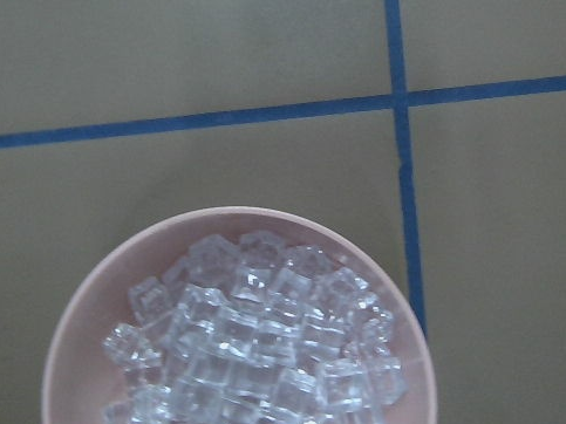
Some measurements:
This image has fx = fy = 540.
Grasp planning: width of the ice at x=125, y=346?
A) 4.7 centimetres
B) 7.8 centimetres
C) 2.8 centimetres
C) 2.8 centimetres
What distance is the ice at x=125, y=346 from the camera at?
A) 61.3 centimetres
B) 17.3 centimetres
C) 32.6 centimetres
C) 32.6 centimetres
